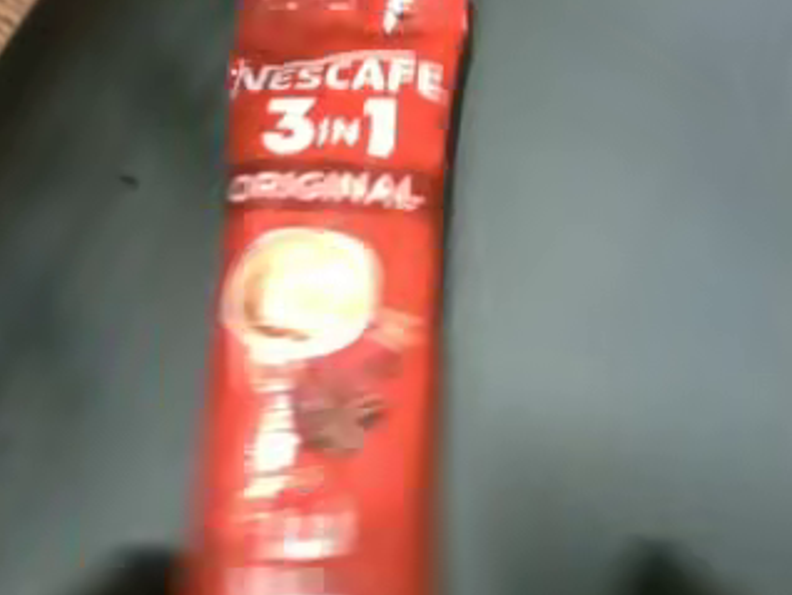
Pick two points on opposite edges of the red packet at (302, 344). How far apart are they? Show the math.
Actual span ≈ 2.8 cm
Edges: (216, 340), (435, 351)
Span in the image = √((435 − 216)² + (351 − 340)²) = 219 px
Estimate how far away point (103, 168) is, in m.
0.116
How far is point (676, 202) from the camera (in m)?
0.119
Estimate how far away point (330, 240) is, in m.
0.103
